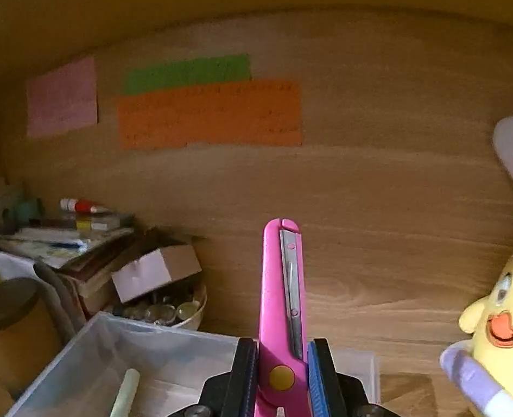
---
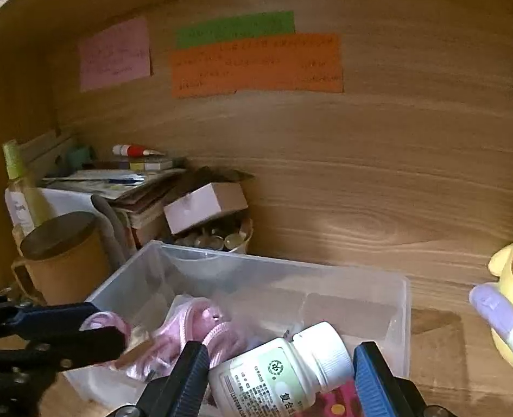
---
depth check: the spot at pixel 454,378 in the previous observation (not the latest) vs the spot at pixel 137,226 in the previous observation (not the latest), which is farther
spot at pixel 137,226 in the previous observation (not the latest)

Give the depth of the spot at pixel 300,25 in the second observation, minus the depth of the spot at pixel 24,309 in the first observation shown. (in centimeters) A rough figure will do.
7

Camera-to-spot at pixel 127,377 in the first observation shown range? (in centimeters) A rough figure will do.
28

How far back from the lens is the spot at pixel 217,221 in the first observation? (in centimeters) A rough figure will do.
36

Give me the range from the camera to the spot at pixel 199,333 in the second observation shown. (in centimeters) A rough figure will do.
27

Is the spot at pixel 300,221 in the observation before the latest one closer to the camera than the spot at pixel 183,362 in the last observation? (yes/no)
No.

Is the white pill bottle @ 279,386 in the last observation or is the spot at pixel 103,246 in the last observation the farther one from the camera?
spot at pixel 103,246 in the last observation

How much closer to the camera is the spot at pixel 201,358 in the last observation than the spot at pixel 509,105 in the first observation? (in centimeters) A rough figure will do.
13

